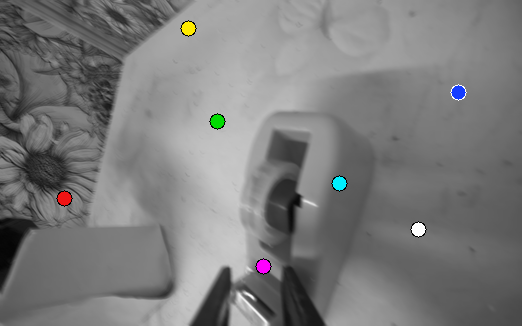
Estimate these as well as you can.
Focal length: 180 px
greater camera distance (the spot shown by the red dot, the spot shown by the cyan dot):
the spot shown by the red dot
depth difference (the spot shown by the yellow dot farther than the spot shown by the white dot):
0.227 m
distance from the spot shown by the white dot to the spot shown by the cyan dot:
0.052 m
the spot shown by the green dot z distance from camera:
0.221 m
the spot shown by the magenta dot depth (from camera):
0.113 m
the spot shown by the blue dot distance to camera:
0.090 m
